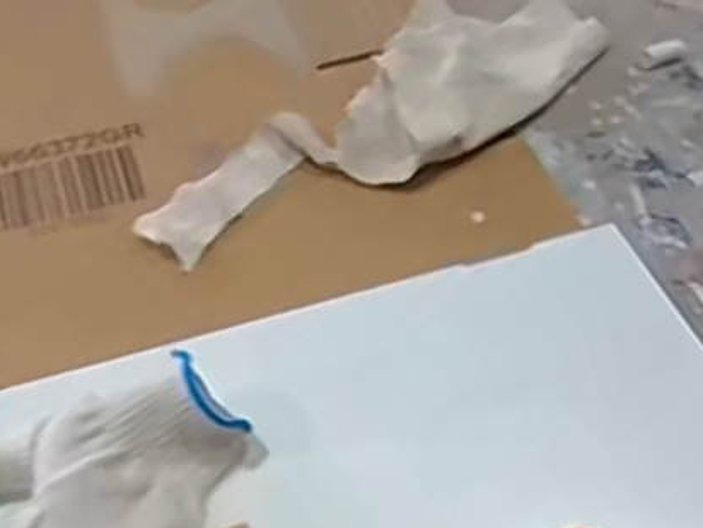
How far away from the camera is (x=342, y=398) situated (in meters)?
0.547

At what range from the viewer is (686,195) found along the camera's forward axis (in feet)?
2.281

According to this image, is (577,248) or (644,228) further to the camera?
(644,228)

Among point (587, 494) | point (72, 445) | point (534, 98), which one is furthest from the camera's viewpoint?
point (534, 98)

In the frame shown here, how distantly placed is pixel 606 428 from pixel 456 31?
351 mm

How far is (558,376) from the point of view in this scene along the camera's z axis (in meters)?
0.559

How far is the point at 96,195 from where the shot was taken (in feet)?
2.286

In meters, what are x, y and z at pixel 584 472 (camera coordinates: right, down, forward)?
(0.121, 0.108, 0.533)

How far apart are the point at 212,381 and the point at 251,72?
28.8 centimetres

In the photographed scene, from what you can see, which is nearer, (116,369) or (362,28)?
(116,369)

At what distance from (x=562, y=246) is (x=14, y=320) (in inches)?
25.74

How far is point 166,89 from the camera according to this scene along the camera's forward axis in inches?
29.11

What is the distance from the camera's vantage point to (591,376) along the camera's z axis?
1.820 ft

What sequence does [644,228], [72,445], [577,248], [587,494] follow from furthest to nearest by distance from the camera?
[644,228] > [577,248] > [587,494] > [72,445]

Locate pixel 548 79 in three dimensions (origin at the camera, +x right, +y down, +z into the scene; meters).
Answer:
(0.145, -0.136, 0.771)

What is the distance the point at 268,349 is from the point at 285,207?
15.9 centimetres

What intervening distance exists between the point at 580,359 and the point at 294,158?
0.255 metres

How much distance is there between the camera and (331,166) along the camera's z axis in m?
0.691

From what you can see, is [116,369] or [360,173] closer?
[116,369]

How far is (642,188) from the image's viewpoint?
702mm

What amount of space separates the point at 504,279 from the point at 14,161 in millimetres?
353

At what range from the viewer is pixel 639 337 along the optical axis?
56.1 cm

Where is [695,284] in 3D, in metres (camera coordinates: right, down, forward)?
(0.213, 0.013, 0.642)
